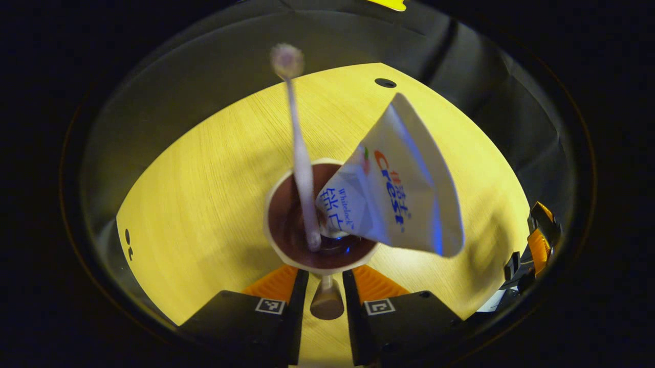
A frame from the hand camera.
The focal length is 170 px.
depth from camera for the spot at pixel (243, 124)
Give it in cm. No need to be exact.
~26 centimeters
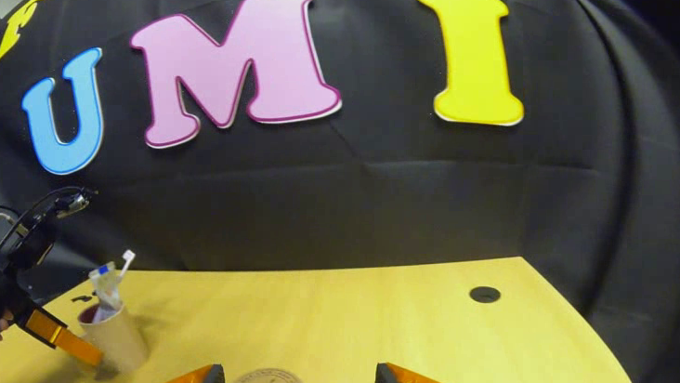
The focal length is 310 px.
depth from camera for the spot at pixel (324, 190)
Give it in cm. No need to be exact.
~51 centimeters
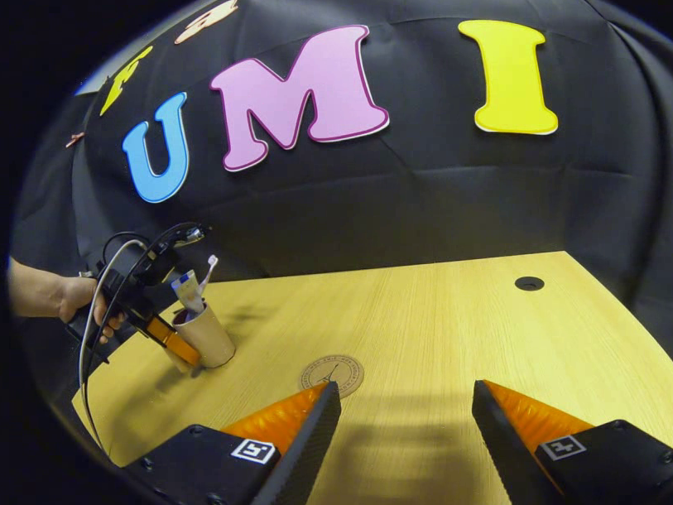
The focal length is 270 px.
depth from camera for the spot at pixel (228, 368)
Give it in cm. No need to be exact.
~35 centimeters
